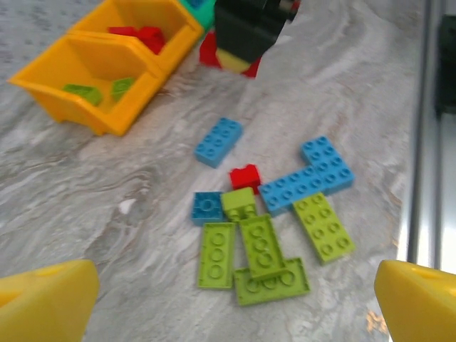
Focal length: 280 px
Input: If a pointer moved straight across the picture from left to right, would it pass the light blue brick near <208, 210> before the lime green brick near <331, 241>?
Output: yes
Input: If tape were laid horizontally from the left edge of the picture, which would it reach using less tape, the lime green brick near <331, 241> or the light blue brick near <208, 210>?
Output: the light blue brick
